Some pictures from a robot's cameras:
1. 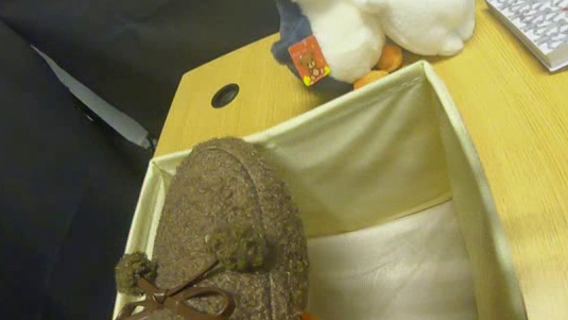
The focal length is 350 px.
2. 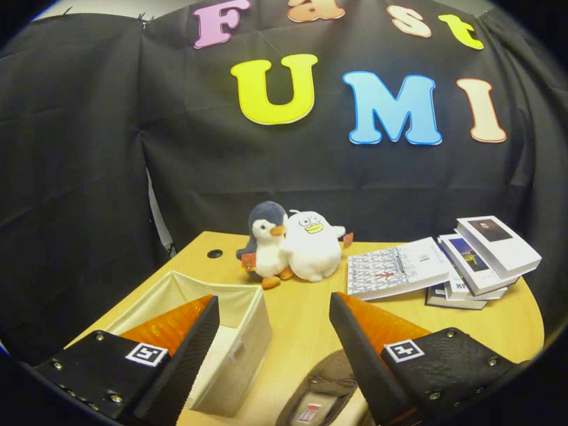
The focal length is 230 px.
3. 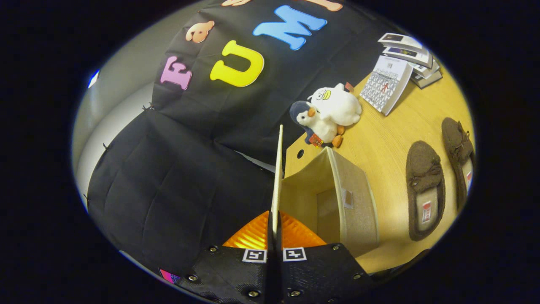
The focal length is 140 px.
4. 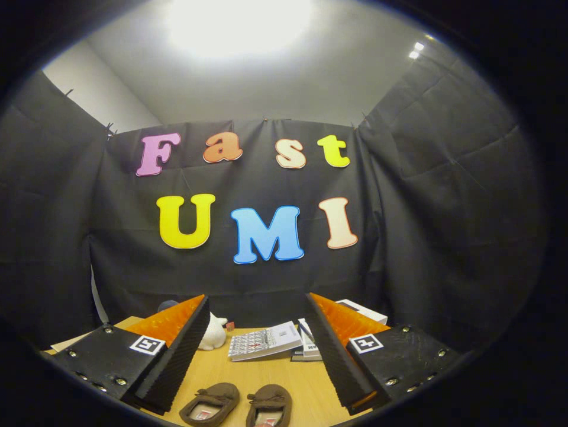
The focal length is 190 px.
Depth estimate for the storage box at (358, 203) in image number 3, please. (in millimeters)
The storage box at (358, 203) in image number 3 sits about 205 mm away.
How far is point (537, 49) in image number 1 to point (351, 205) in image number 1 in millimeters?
About 295 mm, straight-line.
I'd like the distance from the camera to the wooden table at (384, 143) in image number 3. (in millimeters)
Somewhere near 307 mm.
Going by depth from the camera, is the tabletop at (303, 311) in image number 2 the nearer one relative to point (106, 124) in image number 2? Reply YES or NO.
YES
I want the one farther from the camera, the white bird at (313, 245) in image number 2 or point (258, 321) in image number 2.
Probably the white bird at (313, 245) in image number 2.
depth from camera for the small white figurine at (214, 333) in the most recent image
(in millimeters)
That's 527 mm.
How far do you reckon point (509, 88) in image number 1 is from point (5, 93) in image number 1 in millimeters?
Roughly 932 mm in a straight line.
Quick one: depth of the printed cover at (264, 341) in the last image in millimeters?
It's roughly 506 mm from the lens.
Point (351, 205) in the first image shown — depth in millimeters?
Roughly 261 mm from the viewpoint.
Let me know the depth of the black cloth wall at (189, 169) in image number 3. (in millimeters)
Looks like 802 mm.
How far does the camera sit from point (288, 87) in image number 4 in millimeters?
Maybe 1857 mm.
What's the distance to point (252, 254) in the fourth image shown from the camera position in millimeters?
Estimated at 936 mm.
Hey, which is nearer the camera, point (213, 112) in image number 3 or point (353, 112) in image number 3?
Point (353, 112) in image number 3 is in front.
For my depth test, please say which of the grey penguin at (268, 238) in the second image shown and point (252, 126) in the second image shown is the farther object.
Point (252, 126) in the second image shown, it's more distant.
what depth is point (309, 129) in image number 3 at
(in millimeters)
About 502 mm from the camera.
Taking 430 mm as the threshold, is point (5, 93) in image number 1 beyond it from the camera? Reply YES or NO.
YES
